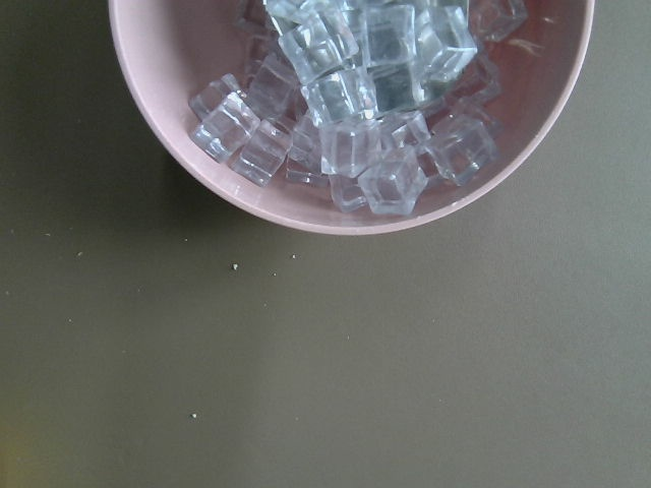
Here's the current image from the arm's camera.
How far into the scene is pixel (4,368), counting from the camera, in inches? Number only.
12.0

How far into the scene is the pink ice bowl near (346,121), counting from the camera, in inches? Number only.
8.4

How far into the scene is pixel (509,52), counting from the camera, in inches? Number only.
9.6

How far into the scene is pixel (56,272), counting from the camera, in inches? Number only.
11.8

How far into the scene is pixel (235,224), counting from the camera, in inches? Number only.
11.7

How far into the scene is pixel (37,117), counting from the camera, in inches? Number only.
11.6

